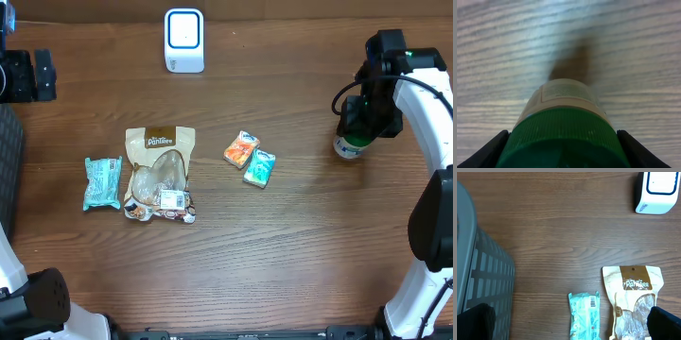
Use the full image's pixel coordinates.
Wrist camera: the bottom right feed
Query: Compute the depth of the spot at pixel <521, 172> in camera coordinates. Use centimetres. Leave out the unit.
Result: 48.5
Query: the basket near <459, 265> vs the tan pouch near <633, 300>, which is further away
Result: tan pouch
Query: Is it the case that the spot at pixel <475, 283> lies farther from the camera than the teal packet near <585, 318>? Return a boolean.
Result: false
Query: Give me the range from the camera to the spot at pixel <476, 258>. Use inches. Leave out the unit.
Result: 7.9
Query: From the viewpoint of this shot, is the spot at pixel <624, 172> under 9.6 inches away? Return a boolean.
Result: false
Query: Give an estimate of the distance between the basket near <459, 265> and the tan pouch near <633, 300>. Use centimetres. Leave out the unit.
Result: 35.8
